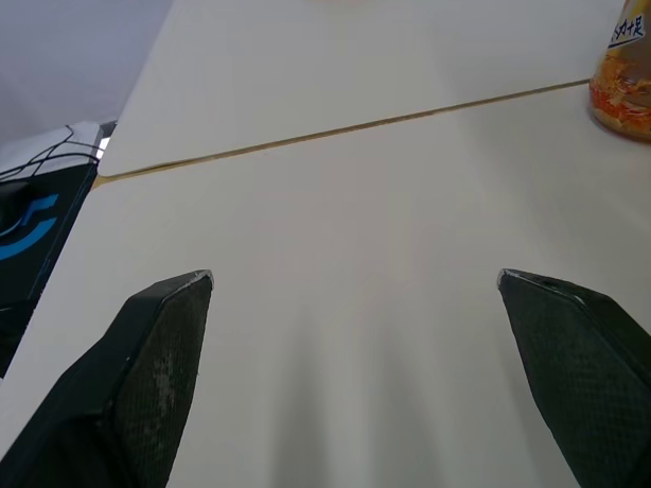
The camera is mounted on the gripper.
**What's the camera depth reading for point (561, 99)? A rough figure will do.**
The depth of point (561, 99) is 23 cm.

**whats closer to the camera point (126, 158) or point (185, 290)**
For point (126, 158) versus point (185, 290), closer to the camera is point (185, 290).

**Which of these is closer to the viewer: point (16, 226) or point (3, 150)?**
Measured from the camera, the closer of point (16, 226) and point (3, 150) is point (16, 226).

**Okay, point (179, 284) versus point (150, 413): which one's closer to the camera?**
Between point (179, 284) and point (150, 413), the one more in the foreground is point (150, 413).

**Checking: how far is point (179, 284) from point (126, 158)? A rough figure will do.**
Point (126, 158) lies at a distance from point (179, 284) of about 24 cm.

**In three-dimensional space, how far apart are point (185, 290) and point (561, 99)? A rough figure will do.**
The direct distance between point (185, 290) and point (561, 99) works out to 24 cm.

